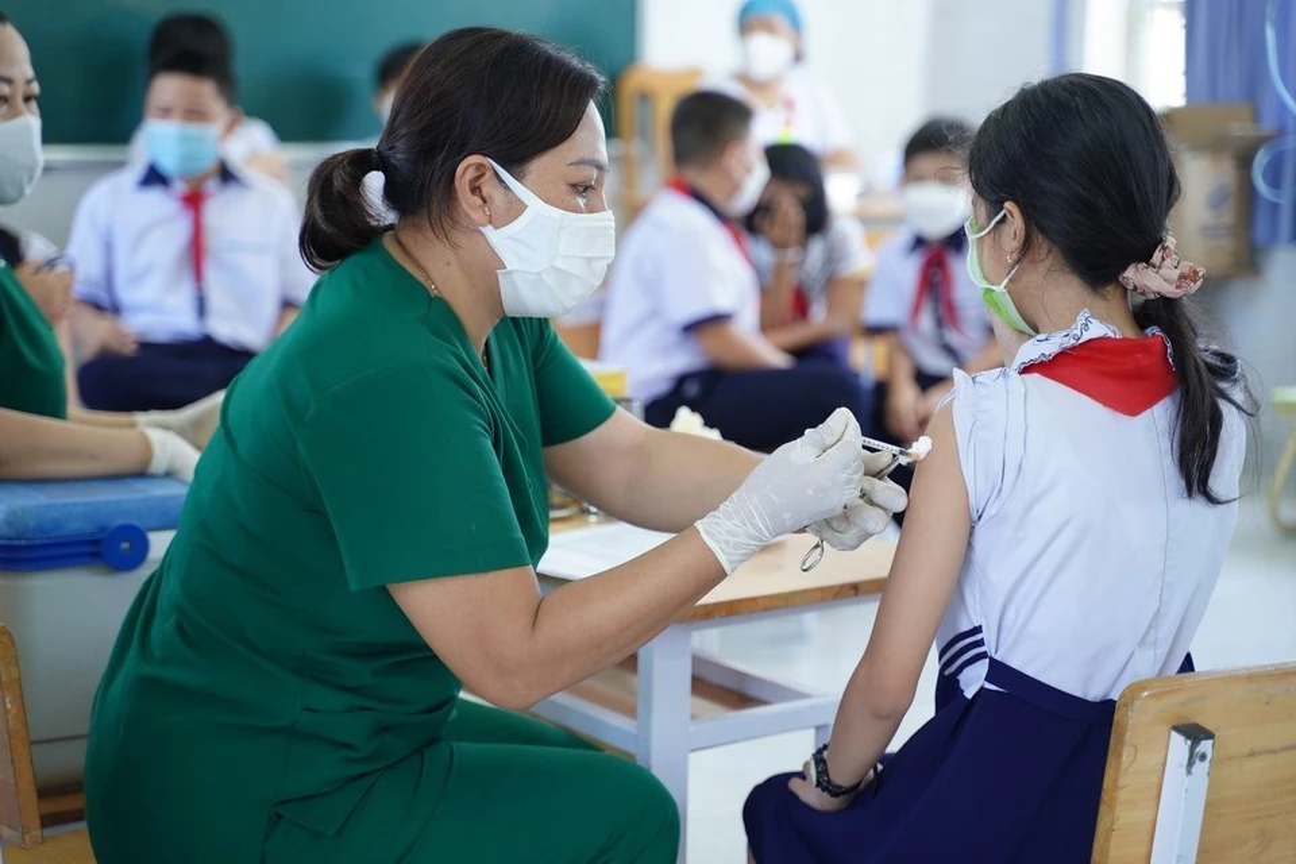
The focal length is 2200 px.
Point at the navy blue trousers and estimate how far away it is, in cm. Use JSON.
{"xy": [768, 400], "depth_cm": 327.3}
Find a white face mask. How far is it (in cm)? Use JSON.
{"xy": [550, 255], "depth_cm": 189.0}
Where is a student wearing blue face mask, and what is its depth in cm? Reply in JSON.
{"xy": [181, 253], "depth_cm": 347.4}
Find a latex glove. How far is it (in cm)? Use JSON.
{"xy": [789, 490], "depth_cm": 183.8}
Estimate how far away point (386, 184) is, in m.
1.885
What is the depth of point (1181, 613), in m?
1.834
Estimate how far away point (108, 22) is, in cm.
387.5
